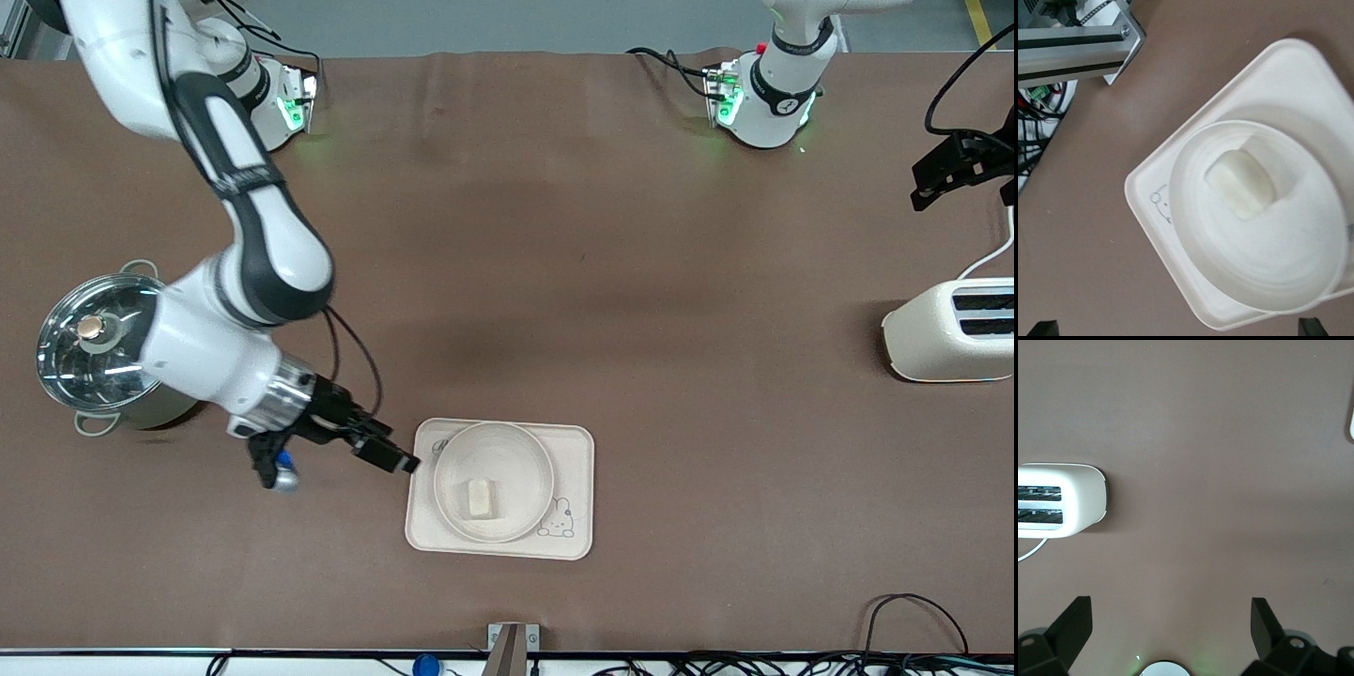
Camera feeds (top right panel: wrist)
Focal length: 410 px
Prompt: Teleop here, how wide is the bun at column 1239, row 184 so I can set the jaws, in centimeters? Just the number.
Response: 7

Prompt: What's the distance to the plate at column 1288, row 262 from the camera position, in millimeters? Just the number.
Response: 401

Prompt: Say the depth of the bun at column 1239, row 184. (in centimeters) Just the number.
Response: 39

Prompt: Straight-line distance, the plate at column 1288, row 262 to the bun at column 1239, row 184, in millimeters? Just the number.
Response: 93

